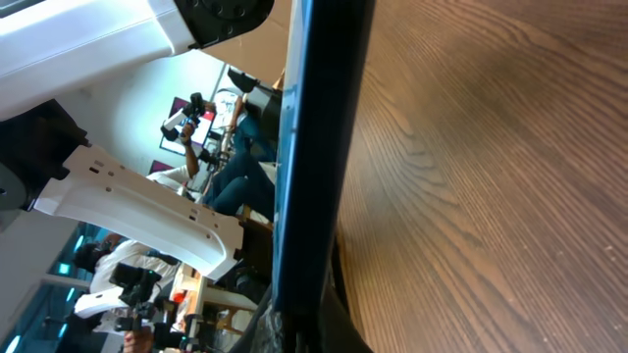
Along the camera's viewing axis, the phone located at 319,147 is 5.5 cm out.
Of the surface at 238,16 and the surface at 465,208, the more distant from the viewpoint is the surface at 465,208.
The range from the camera to the surface at 545,304 is 22.1 cm.
